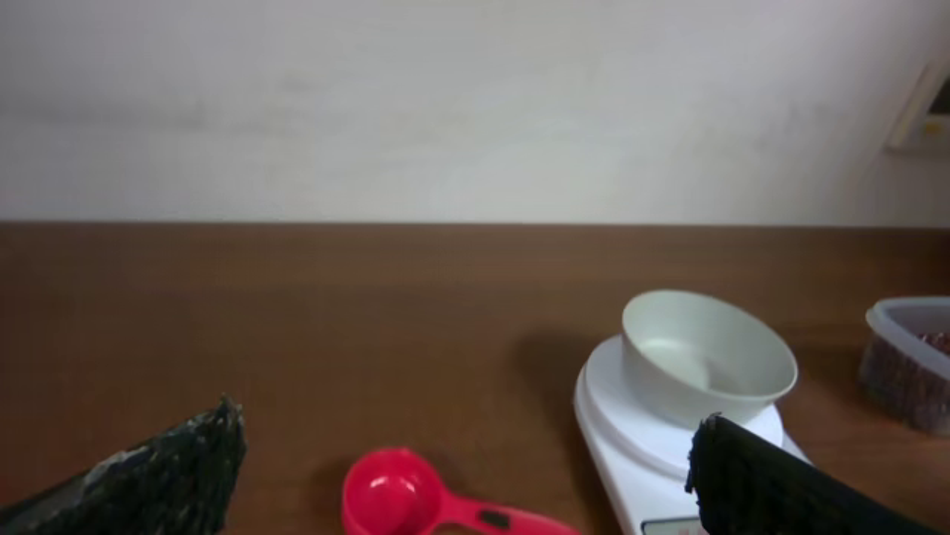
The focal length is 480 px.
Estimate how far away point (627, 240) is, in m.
0.685
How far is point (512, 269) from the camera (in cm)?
58.0
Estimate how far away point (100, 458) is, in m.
0.310
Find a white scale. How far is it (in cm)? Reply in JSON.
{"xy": [639, 445], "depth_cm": 32.0}
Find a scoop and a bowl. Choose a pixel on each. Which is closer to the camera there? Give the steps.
Scoop: pixel (401, 503), depth: about 29.7 cm
Bowl: pixel (710, 364), depth: about 38.9 cm
Depths: 29.7 < 38.9
Closer to the camera: scoop
